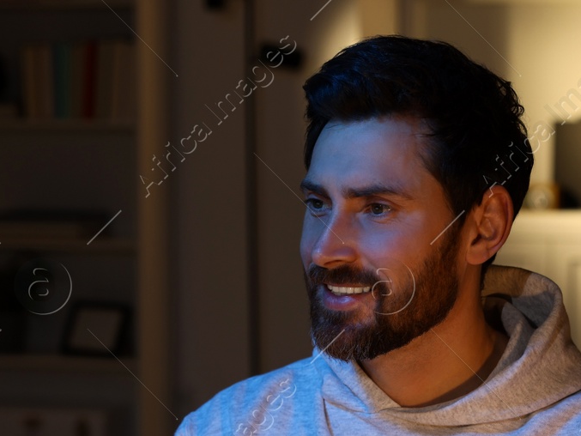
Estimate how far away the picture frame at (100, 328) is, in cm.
941.3
